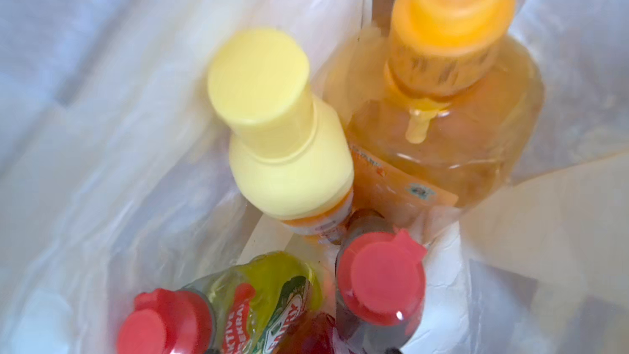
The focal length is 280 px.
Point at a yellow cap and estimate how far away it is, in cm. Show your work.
Location: (260, 95)
Edge pixels: (210, 100), (309, 91)
Apparent span = sqrt((309 - 210)^2 + (100 - 91)^2) = 99 px
True span ≈ 2.7 cm
Depth = focal length * true span / apparent span = 280 * 2.7 / 99 = 7.6 cm
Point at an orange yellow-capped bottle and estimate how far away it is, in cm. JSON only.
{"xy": [288, 152], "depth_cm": 9.6}
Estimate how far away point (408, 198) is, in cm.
13.7
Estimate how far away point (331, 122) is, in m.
0.107
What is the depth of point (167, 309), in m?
0.107
